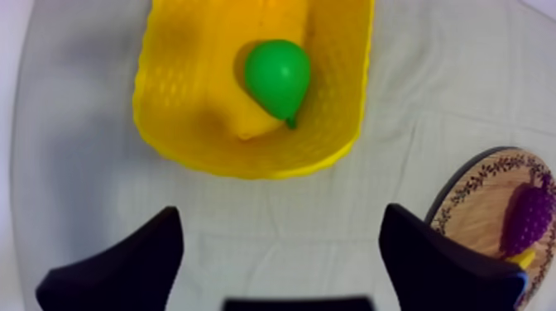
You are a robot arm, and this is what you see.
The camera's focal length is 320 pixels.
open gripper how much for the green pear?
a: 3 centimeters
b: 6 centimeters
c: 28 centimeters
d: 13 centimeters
b
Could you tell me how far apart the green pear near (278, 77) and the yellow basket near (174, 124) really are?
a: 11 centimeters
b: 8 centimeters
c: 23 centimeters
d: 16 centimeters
a
